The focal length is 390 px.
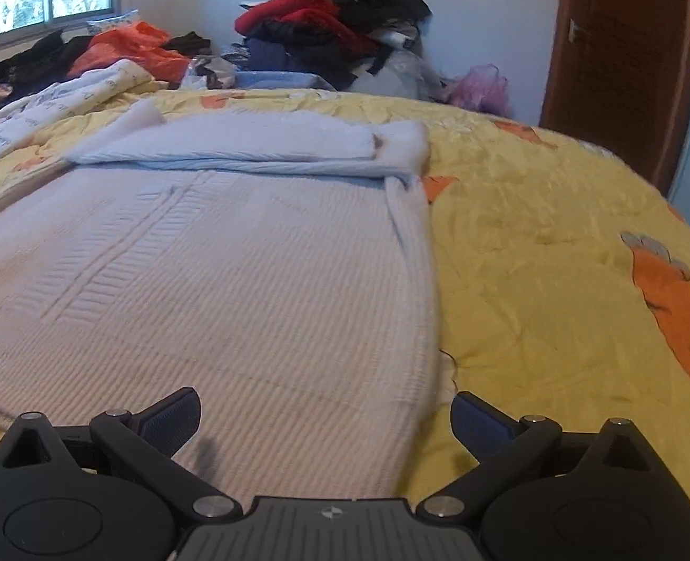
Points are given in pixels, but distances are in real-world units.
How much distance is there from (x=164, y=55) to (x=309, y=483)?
1.262m

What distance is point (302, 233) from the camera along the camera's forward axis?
285mm

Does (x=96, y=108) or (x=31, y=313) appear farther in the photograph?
(x=96, y=108)

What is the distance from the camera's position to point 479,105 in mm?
1817

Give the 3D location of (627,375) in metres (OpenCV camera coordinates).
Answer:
(0.175, 0.056, 0.191)

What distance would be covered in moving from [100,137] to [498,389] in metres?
0.525

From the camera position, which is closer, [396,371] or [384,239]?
[396,371]

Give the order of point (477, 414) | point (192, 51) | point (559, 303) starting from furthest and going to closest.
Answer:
point (192, 51), point (559, 303), point (477, 414)

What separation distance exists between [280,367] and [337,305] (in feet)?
0.182

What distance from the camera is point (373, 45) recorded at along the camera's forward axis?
171.4 cm

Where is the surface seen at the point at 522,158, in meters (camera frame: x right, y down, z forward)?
(0.247, -0.171, 0.486)

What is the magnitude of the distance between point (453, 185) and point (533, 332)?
7.62 inches

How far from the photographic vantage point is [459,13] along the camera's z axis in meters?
1.828

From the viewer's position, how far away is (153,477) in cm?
5.9

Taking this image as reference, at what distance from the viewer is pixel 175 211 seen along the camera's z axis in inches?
11.91

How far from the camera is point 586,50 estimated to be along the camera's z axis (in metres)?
1.624

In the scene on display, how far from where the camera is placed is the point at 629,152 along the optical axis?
1.833 metres
